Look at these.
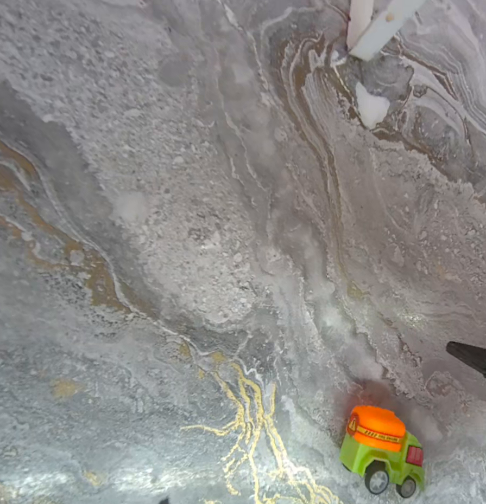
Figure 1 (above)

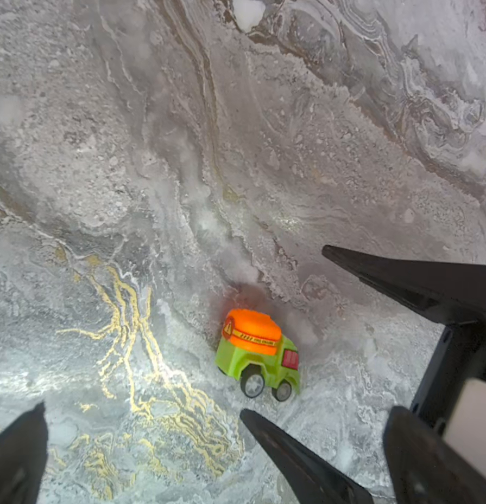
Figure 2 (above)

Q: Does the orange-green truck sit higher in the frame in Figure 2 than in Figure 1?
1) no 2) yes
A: 2
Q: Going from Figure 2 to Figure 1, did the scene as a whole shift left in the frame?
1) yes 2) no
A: 2
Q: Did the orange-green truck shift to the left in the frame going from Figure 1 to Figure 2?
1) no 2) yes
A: 2
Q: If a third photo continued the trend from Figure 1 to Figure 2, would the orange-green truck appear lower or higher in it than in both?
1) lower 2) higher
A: 2
